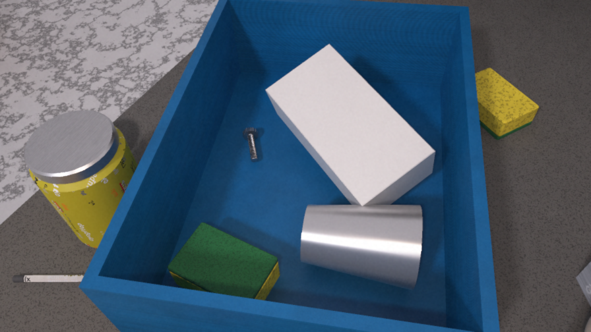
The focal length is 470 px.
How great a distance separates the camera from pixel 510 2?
76.1 cm

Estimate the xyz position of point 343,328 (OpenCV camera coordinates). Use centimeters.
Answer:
(3.3, 11.1, 32.3)

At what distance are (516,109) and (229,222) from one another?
0.36m

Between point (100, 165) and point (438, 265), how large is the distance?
1.108 ft

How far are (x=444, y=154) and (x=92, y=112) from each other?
0.38 meters

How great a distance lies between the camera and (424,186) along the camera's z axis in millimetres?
537

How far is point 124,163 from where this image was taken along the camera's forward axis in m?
0.45

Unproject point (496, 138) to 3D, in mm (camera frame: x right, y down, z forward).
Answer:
(246, -33, 577)

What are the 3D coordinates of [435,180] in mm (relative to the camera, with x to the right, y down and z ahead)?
(161, 16, 542)

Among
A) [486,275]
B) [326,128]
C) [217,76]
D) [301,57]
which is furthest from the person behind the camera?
[301,57]

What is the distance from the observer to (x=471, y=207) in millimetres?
386

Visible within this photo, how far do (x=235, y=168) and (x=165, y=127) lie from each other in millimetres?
133

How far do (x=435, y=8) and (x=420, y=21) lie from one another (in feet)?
0.07

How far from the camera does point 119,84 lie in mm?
1971

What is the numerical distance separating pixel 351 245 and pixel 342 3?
30.5 centimetres

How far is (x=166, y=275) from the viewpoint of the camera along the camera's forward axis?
482 millimetres

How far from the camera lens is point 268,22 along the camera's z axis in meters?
0.60

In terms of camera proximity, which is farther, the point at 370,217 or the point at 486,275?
the point at 370,217

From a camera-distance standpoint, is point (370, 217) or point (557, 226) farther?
point (557, 226)

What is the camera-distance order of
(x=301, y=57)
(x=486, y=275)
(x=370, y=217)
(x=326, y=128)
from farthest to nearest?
(x=301, y=57) → (x=326, y=128) → (x=370, y=217) → (x=486, y=275)

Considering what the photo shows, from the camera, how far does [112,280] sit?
352mm

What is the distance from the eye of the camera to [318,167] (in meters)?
0.56
